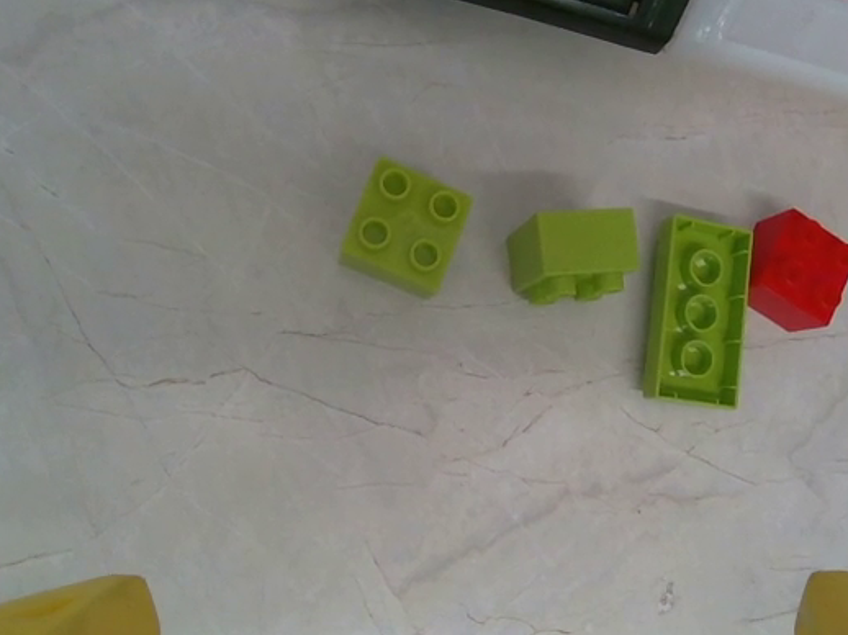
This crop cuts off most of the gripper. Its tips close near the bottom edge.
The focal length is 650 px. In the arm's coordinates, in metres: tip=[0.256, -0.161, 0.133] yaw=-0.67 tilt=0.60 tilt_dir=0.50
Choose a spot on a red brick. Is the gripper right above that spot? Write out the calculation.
Red brick: at (801, 269)
Going straight down, the gripper lands at: (378, 510)
Error right in the picture: about 0.143 m
Error up in the picture: about 0.081 m
Picture right, in the arm's axes = (cos(yaw), sin(yaw)) = (cos(-0.67), sin(-0.67)) = (0.784, -0.621)
Picture up, in the arm's axes = (-sin(yaw), cos(yaw)) = (0.621, 0.784)
Move = error right * picture right + error up * picture up = 0.143 * (0.784, -0.621) + 0.081 * (0.621, 0.784) = (0.162, -0.025) m
Goal = tip + move = (0.256, -0.161) + (0.162, -0.025) = (0.418, -0.186) m
Length of the move = sqrt(0.162^2 + (-0.025)^2) = 0.164 m
Lined up (within 0.02 m)? 0.164 >= 0.02, so no
